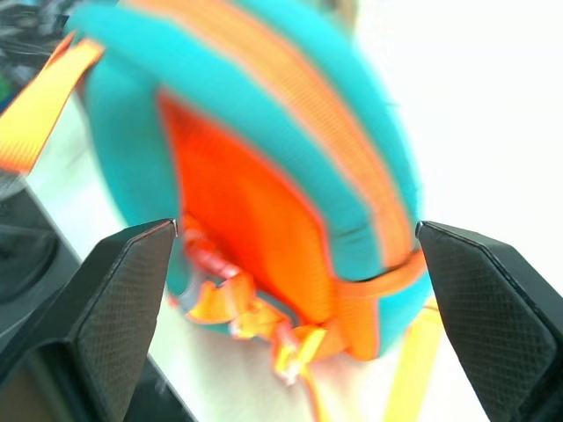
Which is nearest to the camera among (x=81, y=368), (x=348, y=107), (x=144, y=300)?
(x=81, y=368)

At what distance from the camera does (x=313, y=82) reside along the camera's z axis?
4.20 inches

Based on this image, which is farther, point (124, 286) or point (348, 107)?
point (348, 107)

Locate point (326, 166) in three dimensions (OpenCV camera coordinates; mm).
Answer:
(16, -14, 110)

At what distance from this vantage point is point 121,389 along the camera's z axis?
0.068 metres

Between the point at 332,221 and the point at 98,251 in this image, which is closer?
the point at 98,251

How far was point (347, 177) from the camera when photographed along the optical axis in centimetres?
11.3

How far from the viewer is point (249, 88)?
4.09 inches

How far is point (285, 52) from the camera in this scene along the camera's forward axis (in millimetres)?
107

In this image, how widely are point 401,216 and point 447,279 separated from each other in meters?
0.041

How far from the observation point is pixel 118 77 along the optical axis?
0.116 meters

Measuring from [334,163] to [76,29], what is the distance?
100 millimetres

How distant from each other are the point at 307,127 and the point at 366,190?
30mm

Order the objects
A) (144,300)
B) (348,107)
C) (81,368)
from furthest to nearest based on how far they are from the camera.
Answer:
(348,107)
(144,300)
(81,368)

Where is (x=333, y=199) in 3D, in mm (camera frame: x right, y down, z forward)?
(19, -4, 117)

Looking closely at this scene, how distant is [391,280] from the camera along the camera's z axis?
13.0 cm

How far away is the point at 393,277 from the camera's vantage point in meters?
0.129

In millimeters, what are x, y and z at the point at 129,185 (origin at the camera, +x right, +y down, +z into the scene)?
(-57, -10, 134)

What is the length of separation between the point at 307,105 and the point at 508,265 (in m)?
0.068

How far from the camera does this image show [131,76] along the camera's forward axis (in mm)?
114

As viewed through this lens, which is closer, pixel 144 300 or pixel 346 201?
pixel 144 300
